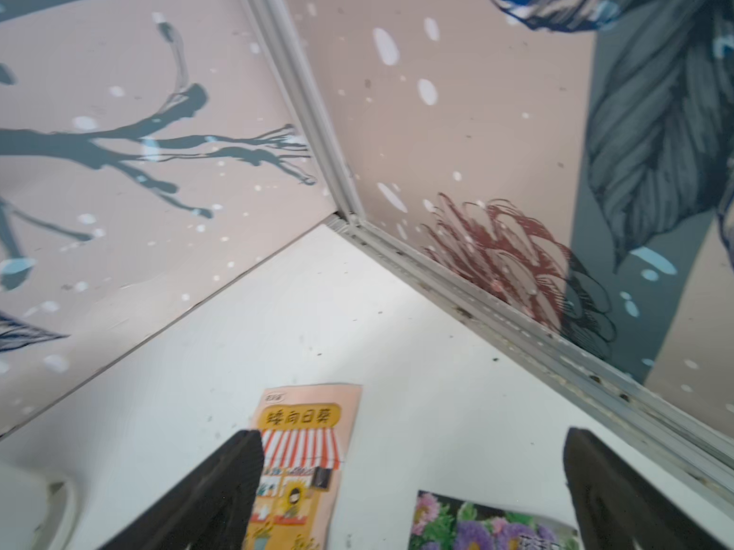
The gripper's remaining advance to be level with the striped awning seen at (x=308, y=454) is 12.4 centimeters.
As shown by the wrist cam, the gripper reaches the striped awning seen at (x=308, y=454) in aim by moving down.
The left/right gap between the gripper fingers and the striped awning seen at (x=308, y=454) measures 9.2 centimeters to the left.
